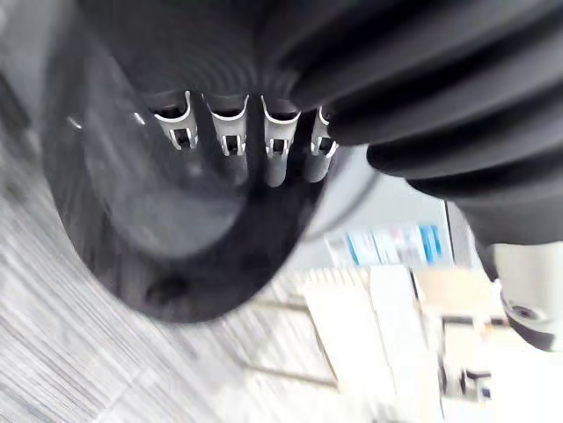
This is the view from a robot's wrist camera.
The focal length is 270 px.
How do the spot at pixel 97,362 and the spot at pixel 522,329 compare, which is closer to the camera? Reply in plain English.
The spot at pixel 522,329, it seems.
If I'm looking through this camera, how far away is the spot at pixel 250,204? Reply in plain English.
223 millimeters from the camera.
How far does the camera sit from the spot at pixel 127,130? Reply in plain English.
250 millimeters from the camera.
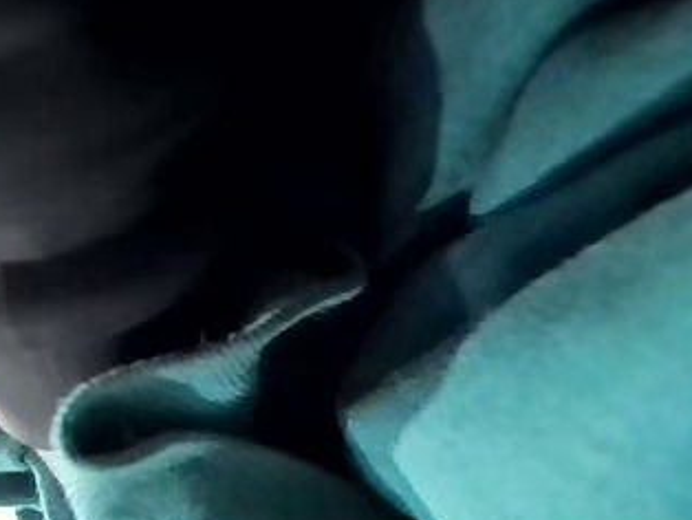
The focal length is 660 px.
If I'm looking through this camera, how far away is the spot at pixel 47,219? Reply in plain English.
62 millimeters from the camera.
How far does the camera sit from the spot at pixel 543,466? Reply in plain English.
47 millimeters from the camera.
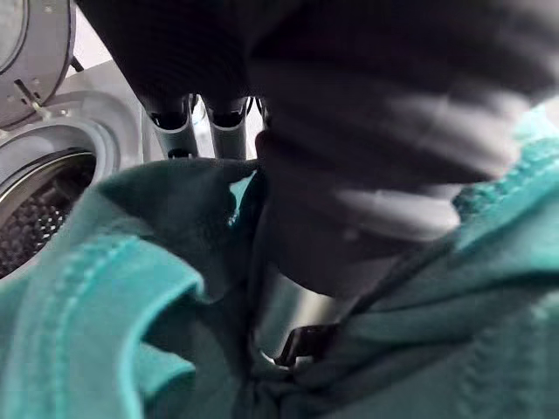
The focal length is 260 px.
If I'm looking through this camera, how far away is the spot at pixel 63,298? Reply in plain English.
72 millimeters from the camera.
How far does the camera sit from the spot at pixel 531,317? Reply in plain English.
74 millimeters from the camera.
